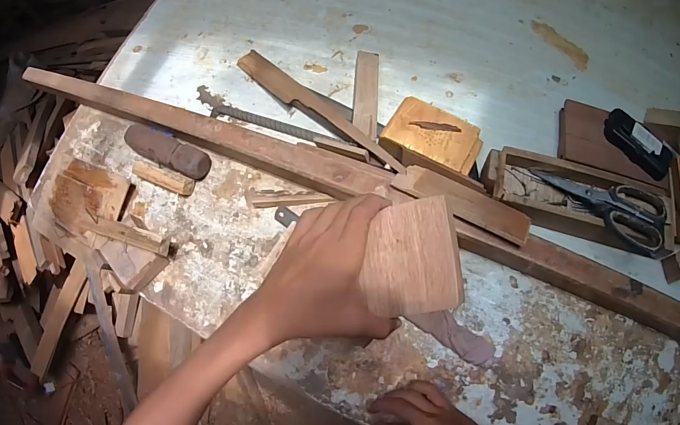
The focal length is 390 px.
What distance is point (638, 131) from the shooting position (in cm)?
40.3

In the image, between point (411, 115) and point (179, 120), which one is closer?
point (411, 115)

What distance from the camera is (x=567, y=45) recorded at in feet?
1.745

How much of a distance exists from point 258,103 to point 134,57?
0.333 m

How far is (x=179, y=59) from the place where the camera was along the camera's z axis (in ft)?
2.062

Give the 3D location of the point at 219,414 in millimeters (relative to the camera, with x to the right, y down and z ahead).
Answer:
(-413, 711, 1199)

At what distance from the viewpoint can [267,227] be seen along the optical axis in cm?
50.2

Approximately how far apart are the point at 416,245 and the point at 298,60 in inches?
15.52

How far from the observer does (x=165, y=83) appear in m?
0.617

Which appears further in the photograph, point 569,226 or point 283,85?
point 283,85

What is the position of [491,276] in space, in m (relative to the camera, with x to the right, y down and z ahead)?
(0.180, 0.074, 0.438)

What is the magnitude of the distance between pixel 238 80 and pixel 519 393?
59.2 cm

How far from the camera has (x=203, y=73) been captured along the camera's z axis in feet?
1.986

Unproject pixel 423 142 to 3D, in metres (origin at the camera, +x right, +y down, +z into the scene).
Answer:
(0.099, -0.083, 0.454)

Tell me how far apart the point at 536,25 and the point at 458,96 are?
0.751ft

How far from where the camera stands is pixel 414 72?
21.31 inches

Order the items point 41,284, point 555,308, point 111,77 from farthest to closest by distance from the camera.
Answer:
1. point 41,284
2. point 111,77
3. point 555,308

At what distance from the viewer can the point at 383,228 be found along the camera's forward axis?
32.1 cm

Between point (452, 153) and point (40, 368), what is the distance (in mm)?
1763

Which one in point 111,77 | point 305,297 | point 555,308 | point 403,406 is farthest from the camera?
point 111,77

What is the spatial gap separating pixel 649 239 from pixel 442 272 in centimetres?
28.6

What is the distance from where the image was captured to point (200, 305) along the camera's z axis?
0.482 meters

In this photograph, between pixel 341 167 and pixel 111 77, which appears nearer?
pixel 341 167
